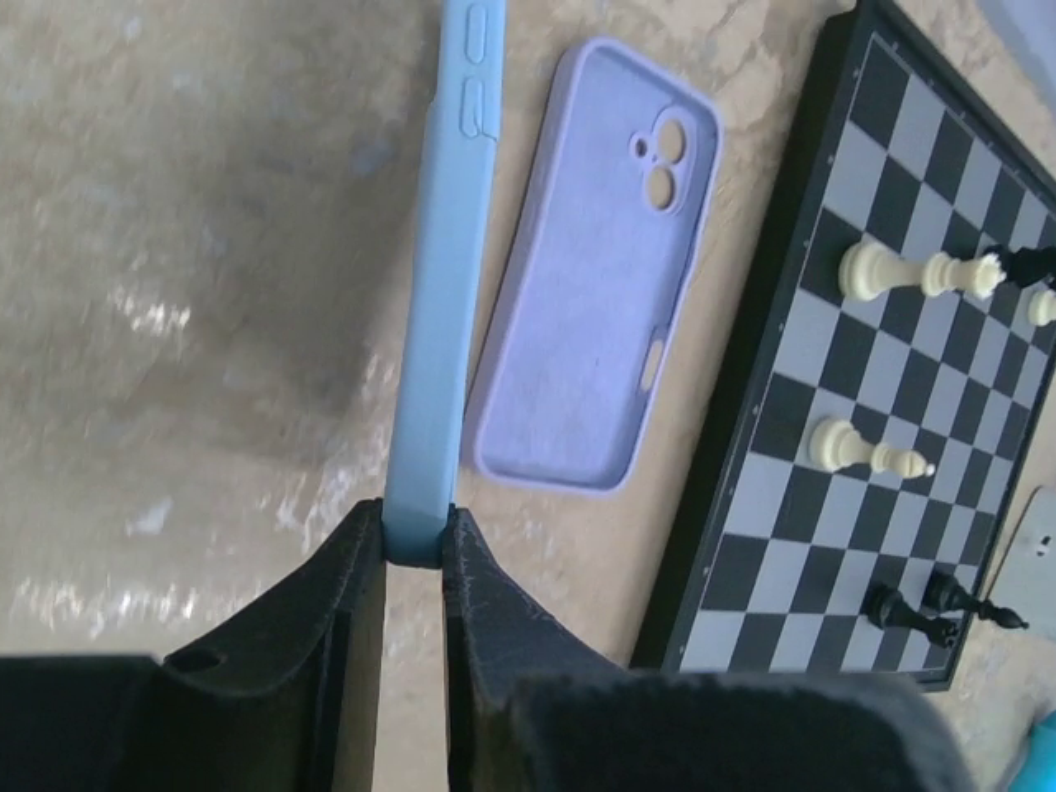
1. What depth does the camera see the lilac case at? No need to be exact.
About 26 centimetres.
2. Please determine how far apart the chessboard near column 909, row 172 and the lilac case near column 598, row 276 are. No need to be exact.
About 18 centimetres.
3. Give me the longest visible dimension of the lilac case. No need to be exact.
About 15 centimetres.
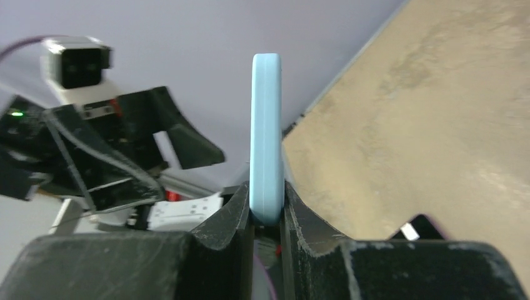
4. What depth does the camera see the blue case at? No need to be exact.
About 10 centimetres.
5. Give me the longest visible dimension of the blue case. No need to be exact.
About 7 centimetres.
